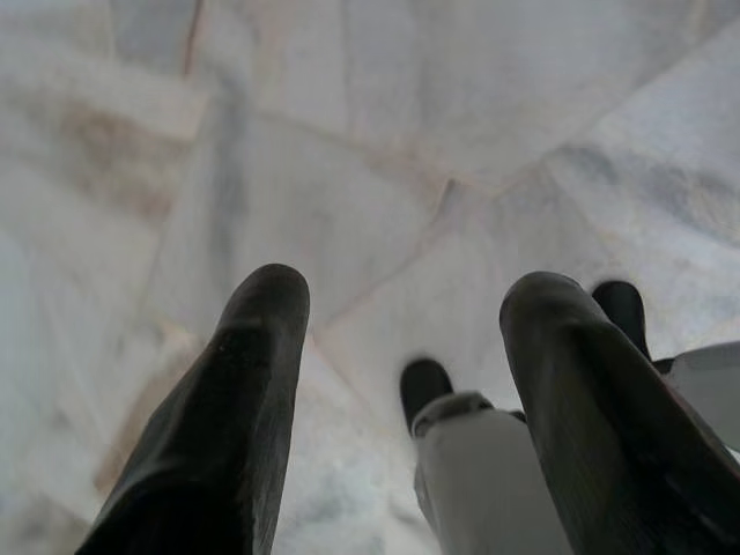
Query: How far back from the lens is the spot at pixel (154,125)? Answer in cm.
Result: 64.4 centimeters
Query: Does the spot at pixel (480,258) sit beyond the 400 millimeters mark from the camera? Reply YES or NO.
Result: YES
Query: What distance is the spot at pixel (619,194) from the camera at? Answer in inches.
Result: 24.6 inches
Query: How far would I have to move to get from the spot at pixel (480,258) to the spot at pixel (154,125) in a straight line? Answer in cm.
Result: 48.8 centimeters
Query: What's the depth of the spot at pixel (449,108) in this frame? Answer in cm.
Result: 63.0 centimeters
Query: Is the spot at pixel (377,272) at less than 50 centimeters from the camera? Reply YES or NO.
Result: NO
